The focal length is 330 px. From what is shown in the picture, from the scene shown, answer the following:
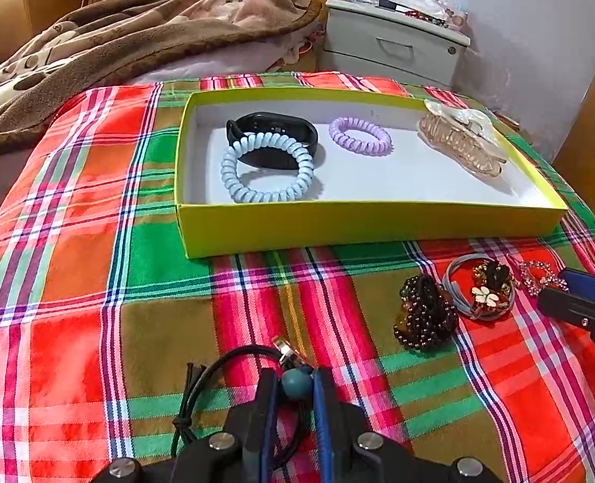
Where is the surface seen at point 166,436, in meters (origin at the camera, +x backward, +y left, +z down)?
(-0.099, 0.050, 0.071)

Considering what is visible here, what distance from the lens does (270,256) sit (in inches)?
6.44

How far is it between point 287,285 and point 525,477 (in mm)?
150

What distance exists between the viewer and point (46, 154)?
8.51 inches

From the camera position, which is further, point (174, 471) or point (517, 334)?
point (517, 334)

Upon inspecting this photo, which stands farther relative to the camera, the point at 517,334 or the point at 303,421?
the point at 517,334

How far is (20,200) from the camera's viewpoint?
0.583 ft

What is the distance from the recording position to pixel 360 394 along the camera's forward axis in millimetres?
120

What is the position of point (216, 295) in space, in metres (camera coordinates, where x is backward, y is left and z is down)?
(-0.142, 0.037, 0.024)

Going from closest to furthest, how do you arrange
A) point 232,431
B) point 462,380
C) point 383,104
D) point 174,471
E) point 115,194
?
point 174,471, point 232,431, point 462,380, point 115,194, point 383,104

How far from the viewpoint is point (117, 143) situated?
0.229m

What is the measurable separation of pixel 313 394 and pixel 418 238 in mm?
114

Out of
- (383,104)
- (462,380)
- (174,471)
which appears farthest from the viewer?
(383,104)

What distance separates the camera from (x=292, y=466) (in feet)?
0.321

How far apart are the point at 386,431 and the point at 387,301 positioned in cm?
6.3

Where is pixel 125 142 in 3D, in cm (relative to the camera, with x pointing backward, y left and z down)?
(-23.2, 13.7, -8.6)

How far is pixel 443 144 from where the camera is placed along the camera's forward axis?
0.859 ft

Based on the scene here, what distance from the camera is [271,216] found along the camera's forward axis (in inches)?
5.76

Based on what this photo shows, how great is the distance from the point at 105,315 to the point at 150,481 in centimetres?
9.2

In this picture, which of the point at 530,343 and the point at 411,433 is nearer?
the point at 411,433

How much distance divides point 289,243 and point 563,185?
1.186 feet

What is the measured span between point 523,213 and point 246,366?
197mm

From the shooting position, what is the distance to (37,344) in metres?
0.111
